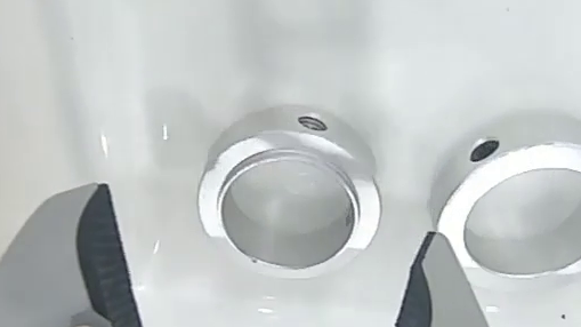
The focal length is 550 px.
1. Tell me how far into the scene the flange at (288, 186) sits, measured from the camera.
around 15.4cm
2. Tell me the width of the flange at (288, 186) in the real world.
around 4.6cm
